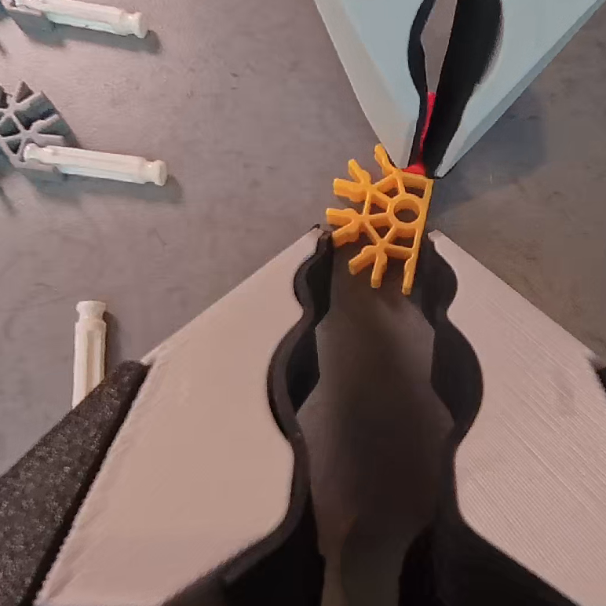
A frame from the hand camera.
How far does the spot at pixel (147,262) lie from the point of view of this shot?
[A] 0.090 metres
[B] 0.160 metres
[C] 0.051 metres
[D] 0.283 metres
[B] 0.160 metres
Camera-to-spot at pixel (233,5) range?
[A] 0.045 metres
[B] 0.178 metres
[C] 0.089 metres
[B] 0.178 metres
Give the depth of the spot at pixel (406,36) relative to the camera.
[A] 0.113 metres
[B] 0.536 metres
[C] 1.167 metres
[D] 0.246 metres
[A] 0.113 metres
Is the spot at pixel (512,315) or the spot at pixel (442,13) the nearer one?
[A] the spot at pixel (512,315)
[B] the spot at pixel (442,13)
[A] the spot at pixel (512,315)
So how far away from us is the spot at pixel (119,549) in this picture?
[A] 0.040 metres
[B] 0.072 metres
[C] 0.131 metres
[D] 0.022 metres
[B] 0.072 metres
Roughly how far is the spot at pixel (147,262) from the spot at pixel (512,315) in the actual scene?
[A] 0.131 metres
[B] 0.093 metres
[B] 0.093 metres
